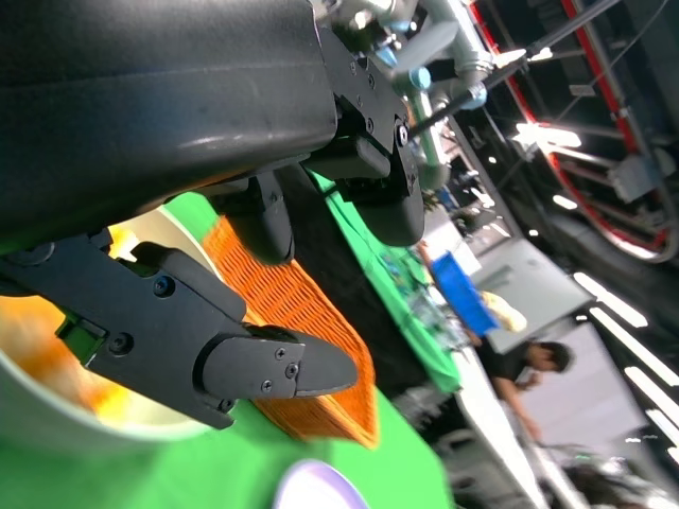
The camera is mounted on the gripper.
Calculate the distance from the spot at (49, 453) to the spot at (482, 303). (Unit: inches) Answer: 44.1 inches.
Calculate the distance from the spot at (541, 271) to the spot at (250, 466). (Unit: inches) Answer: 56.0 inches.
Which is farther away in this picture, the spot at (442, 366) or the spot at (541, 271)? Answer: The spot at (541, 271).
